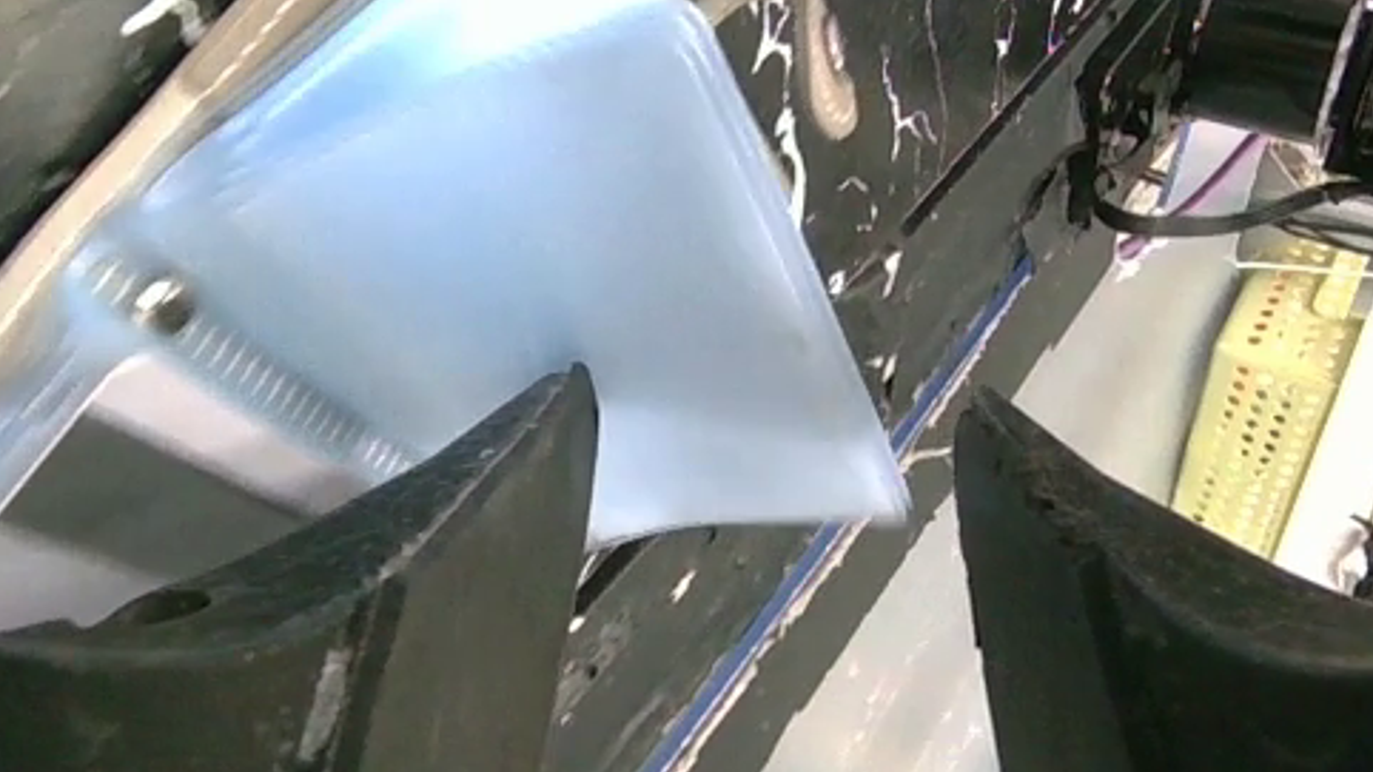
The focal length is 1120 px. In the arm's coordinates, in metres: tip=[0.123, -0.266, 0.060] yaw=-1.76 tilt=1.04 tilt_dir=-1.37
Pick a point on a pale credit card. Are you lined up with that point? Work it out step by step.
Pale credit card: pixel (166, 462)
Going straight down, the gripper lands at: (769, 409)
Gap right in the picture ≈ -0.059 m
Gap up in the picture ≈ 0.016 m, after correcting for the viewing angle (in raw pixels, the point is below the landing spot)
Picture right, in the arm's axes = (cos(yaw), sin(yaw)) = (cos(-1.76), sin(-1.76)) = (-0.188, -0.982)
Picture up, in the arm's axes = (-sin(yaw), cos(yaw)) = (0.982, -0.188)
Move = gap right × picture right + gap up × picture up = -0.059 × (-0.188, -0.982) + 0.016 × (0.982, -0.188) = (0.027, 0.055) m
Goal = tip + move = (0.123, -0.266) + (0.027, 0.055) = (0.150, -0.211) m
Distance to move = √(0.027² + 0.055²) = 0.061 m
Lined up (within 0.02 m)? 0.061 ≥ 0.02, so no
